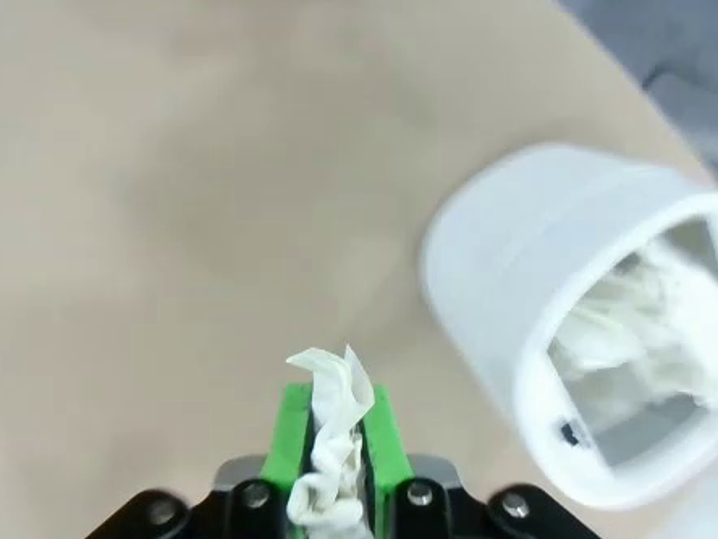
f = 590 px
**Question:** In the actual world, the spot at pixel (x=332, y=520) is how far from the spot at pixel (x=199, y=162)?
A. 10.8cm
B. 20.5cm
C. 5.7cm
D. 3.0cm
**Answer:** B. 20.5cm

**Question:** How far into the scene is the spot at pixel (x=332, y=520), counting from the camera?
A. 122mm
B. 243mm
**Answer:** A. 122mm

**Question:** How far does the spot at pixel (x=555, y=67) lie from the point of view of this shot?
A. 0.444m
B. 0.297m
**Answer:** B. 0.297m

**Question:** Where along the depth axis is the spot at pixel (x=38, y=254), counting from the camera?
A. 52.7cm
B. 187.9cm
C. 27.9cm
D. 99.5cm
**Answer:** C. 27.9cm

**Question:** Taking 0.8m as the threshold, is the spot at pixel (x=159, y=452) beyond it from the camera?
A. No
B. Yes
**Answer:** A. No

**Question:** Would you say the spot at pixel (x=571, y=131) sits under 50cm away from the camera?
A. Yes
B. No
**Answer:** A. Yes

